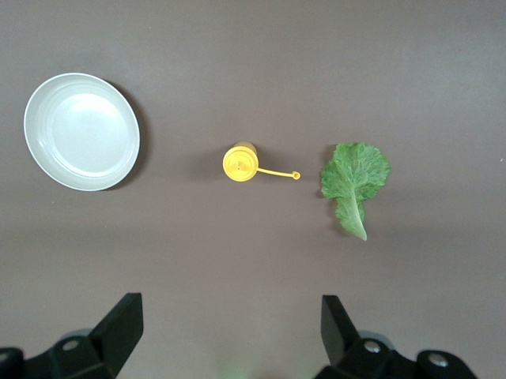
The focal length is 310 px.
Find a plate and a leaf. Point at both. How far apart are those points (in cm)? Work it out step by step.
Plate: at (81, 126), depth ~ 53.3 cm
Leaf: at (357, 170), depth ~ 53.1 cm
Difference in the image plane ~ 48.9 cm
Depth difference = 53.3 - 53.1 = 0.2 cm
Straight-line distance = sqrt(difference in the image plane**2 + depth difference**2) = sqrt(48.9**2 + 0.2**2) = 48.9 cm
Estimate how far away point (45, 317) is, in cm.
63.2
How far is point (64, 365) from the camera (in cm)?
9.5
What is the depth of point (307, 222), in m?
0.575
